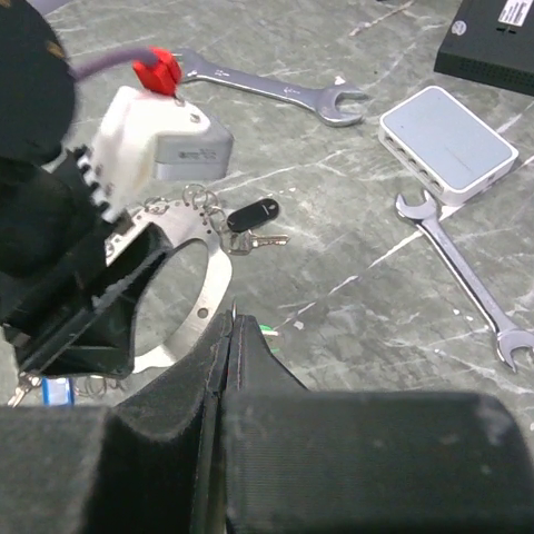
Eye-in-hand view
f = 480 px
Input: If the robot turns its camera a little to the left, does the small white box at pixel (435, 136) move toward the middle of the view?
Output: no
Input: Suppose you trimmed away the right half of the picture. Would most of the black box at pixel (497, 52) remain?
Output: no
